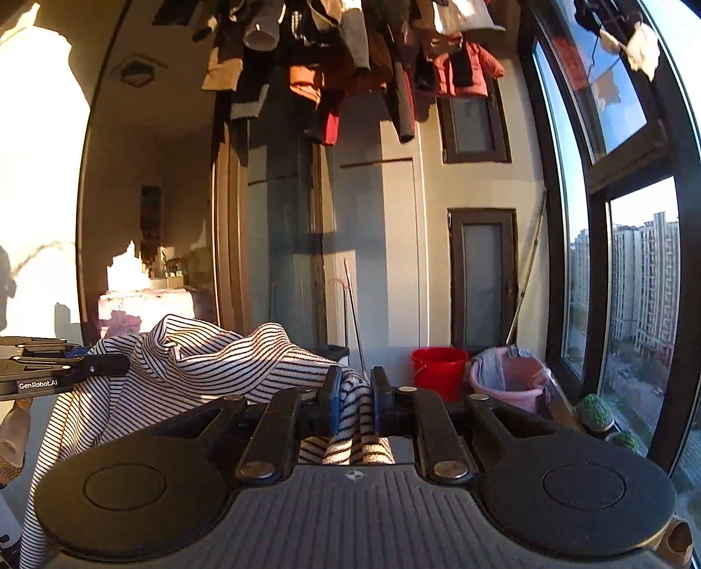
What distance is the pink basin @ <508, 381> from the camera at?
1.65m
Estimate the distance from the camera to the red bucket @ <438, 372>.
1.69m
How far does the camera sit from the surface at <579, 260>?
1.47m
